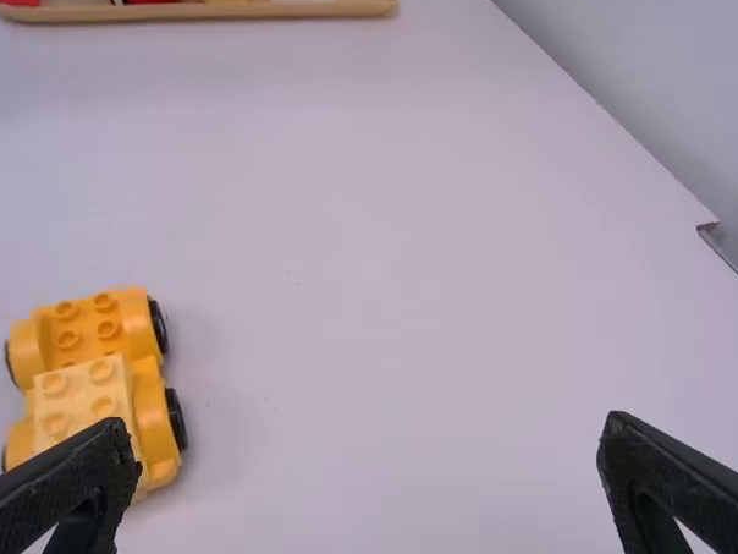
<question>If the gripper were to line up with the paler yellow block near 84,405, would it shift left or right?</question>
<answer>Left, as far as I can tell.</answer>
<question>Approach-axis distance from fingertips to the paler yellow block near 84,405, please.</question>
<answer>Something like 0.065 m.</answer>
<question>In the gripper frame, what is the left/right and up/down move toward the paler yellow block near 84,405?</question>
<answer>It's 0.104 m left and 0.050 m down in the gripper's frame.</answer>
